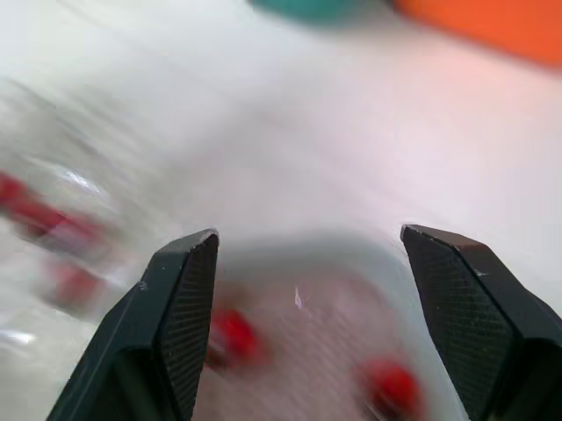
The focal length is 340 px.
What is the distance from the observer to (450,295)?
0.075 m

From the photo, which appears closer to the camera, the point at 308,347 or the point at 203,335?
the point at 203,335

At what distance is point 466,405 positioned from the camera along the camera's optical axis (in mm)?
70

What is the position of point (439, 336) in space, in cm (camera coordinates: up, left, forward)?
(-3.0, -3.8, 8.1)

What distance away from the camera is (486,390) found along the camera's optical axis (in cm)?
6.4

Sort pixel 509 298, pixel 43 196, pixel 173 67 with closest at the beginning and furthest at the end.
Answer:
pixel 509 298 < pixel 43 196 < pixel 173 67

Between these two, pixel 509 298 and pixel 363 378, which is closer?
pixel 509 298

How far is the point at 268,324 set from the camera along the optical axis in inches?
8.56

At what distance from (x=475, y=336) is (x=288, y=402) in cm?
15.6

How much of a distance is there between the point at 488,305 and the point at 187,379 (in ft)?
0.196

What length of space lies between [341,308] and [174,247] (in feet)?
0.533

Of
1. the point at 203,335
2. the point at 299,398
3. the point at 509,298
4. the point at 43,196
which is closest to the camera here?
the point at 509,298

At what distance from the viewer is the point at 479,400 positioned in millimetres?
66

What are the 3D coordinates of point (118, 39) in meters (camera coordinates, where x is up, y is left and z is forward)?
(0.201, 0.190, 0.397)

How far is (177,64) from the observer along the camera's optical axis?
1.225ft

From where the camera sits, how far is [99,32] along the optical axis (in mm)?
405

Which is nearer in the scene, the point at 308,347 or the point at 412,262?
the point at 412,262

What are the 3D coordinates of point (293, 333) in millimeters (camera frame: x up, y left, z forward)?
(-76, -8, 214)

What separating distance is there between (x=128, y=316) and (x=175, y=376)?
0.014m

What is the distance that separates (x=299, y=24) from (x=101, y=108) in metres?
0.244

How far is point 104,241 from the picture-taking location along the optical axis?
264 millimetres

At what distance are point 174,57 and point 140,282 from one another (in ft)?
1.228

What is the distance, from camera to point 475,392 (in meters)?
0.067
